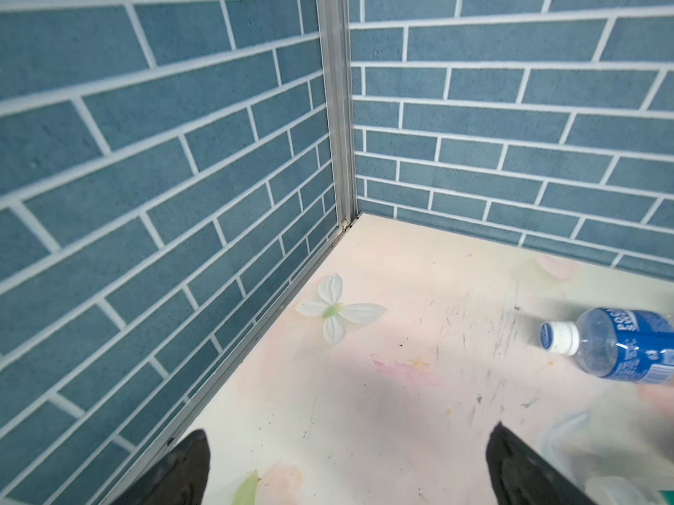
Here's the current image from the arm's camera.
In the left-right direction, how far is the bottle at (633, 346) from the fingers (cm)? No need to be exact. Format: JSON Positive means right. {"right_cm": 26}
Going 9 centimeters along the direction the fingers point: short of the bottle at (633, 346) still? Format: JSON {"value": true}
